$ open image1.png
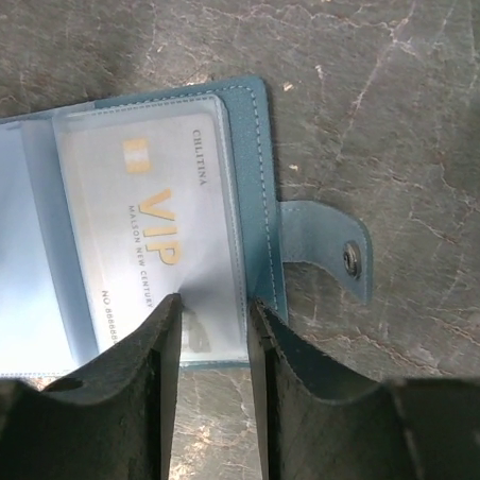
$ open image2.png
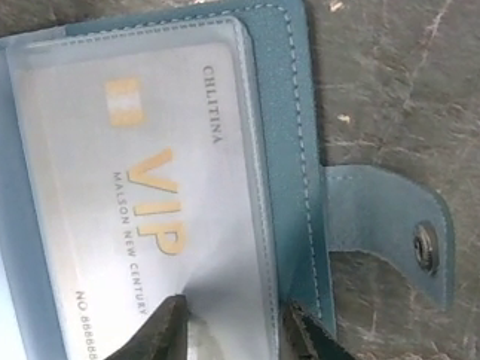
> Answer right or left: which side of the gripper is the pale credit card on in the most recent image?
left
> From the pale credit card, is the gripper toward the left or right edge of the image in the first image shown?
right
